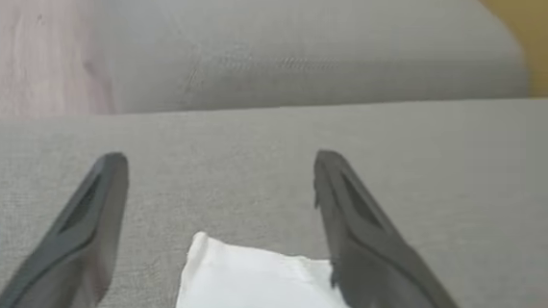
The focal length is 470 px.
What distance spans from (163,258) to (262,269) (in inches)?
2.21

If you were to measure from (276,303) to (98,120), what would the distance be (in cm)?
19.4

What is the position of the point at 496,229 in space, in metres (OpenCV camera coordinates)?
(0.154, 0.052, 0.349)

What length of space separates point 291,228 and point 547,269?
0.578 feet

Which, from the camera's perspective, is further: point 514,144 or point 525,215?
point 514,144

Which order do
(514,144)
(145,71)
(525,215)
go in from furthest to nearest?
(145,71)
(514,144)
(525,215)

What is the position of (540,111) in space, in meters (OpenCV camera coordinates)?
(0.284, -0.047, 0.531)

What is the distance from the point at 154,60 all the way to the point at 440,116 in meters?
0.315

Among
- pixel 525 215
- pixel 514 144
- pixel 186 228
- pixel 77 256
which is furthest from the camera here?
pixel 514 144

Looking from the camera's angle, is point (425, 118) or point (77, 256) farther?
point (425, 118)

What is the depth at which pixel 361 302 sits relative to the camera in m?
0.085

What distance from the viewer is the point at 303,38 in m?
0.548

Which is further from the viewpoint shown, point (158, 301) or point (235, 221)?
point (235, 221)

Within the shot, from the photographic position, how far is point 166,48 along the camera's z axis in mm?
525

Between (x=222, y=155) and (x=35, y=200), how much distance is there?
0.430 feet

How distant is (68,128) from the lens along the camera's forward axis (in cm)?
33.2

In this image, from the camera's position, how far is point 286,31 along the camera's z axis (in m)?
0.544

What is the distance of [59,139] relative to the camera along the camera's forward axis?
320 millimetres

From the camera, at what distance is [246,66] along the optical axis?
512 mm

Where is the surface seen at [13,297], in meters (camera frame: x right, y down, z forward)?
(-0.038, 0.021, 0.066)

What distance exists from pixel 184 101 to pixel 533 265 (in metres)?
0.356

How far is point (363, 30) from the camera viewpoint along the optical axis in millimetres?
590

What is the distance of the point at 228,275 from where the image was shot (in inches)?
10.34
